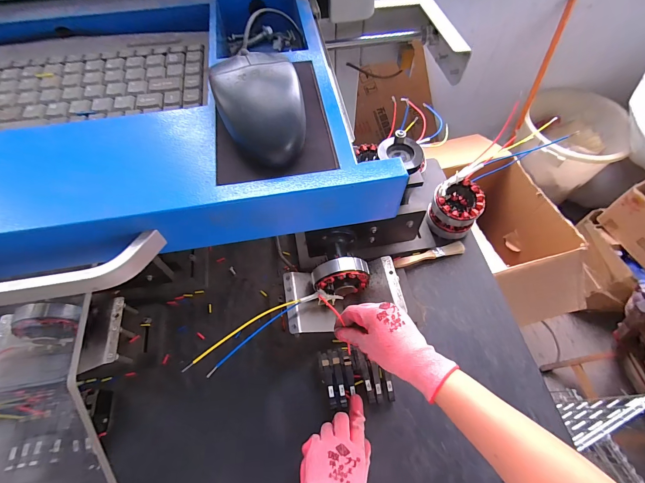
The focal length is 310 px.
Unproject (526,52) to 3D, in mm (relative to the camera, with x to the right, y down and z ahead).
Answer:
(775, -719, 1187)

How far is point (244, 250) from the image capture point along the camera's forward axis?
59.6 centimetres

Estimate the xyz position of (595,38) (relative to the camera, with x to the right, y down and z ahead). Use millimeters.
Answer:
(1024, -760, 1167)

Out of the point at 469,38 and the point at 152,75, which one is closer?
the point at 152,75

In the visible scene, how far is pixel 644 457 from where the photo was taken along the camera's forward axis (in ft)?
3.404

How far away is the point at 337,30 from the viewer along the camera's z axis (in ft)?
1.501

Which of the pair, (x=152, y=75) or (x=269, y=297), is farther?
(x=269, y=297)

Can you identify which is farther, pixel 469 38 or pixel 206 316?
pixel 469 38

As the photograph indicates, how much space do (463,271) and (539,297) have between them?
0.547 m

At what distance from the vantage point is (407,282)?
0.545 metres

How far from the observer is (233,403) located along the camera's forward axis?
46.2 cm

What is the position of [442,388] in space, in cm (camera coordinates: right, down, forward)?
(12.5, 15.4, 31.7)

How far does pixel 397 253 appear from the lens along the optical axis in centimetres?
58.6

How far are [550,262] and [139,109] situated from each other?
104.4 cm

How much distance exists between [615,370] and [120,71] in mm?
1674

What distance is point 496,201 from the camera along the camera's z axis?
3.901 feet

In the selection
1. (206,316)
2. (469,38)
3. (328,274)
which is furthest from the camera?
(469,38)

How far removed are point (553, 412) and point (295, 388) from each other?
0.387m

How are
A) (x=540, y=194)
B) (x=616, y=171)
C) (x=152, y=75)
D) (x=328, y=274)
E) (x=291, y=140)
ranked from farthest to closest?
(x=616, y=171), (x=540, y=194), (x=328, y=274), (x=152, y=75), (x=291, y=140)

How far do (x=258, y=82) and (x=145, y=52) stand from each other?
18.9 cm

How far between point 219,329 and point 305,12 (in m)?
0.458

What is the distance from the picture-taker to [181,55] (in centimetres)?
30.6

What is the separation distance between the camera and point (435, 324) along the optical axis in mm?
518
